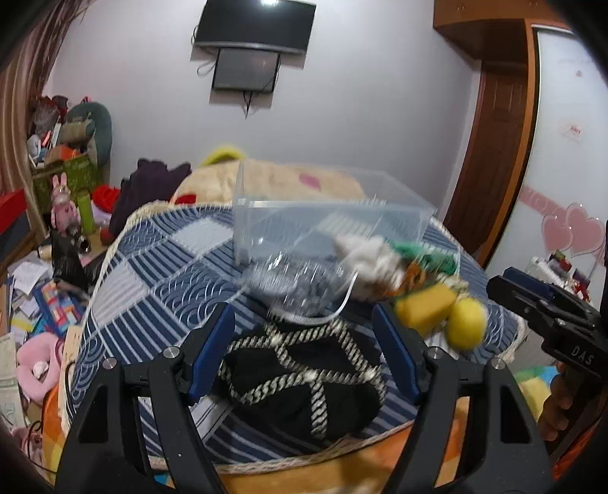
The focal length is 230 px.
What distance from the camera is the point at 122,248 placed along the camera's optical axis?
24.8 cm

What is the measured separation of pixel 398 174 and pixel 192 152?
163.1 cm

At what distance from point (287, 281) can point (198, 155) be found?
4.976ft

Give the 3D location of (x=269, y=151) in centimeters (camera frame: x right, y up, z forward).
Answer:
(-23.8, 64.3, 149.0)

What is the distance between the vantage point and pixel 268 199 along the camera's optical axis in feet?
1.242

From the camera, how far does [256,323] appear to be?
193mm

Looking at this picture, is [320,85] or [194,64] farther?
[320,85]

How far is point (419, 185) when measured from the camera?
1.946m

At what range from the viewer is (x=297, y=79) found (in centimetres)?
125.4

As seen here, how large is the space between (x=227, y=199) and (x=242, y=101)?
1016 mm

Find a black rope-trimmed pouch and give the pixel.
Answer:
(304, 380)

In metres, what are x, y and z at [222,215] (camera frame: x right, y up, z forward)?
(-0.127, 0.047, 0.345)

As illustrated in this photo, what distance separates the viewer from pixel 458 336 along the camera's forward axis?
0.164m

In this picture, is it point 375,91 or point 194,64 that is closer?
point 194,64

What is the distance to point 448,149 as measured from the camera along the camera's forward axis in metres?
1.807

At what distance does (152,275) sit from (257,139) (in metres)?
1.425

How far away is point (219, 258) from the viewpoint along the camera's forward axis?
0.841 ft

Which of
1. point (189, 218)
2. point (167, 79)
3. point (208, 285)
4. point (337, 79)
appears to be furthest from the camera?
point (337, 79)
